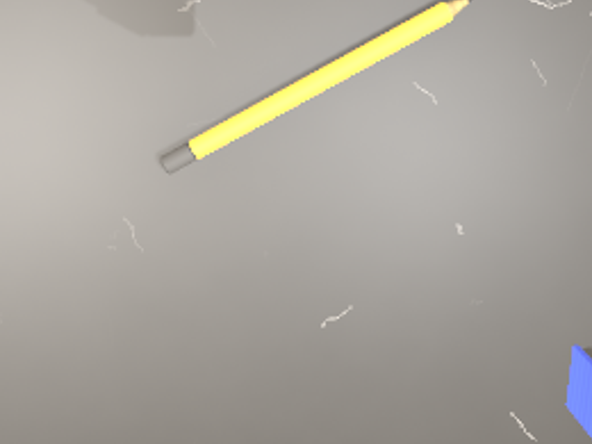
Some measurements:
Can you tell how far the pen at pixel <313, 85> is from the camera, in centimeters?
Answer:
~35.4 centimeters.
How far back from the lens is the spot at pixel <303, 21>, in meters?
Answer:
~0.355 meters.
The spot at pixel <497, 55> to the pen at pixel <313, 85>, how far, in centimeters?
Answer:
~7.5 centimeters.
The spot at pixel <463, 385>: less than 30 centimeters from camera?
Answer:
No.
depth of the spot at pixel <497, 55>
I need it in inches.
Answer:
~14.4 inches.
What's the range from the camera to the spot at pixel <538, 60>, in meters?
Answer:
~0.367 meters.
